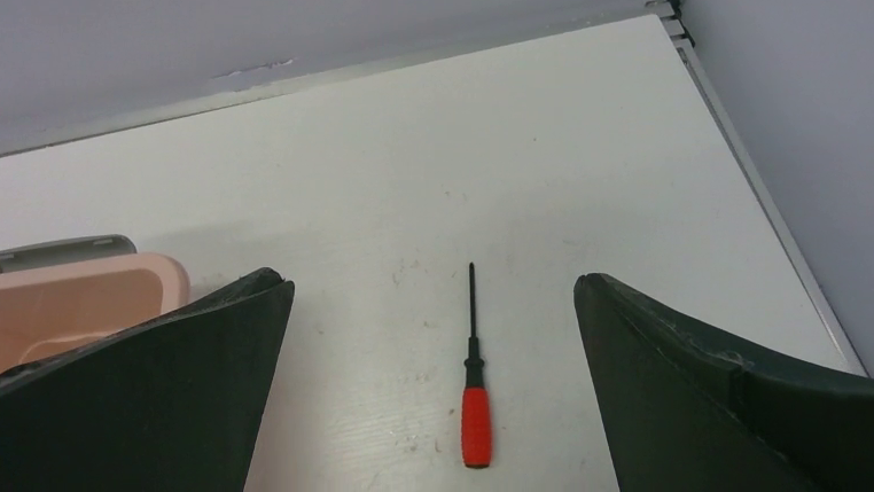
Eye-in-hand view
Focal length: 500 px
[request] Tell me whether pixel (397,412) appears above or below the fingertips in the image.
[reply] Below.
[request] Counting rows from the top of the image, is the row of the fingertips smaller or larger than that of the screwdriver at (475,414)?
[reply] Smaller.
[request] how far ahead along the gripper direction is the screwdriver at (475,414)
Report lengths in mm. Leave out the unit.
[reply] 46
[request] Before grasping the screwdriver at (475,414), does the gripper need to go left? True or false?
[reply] False.
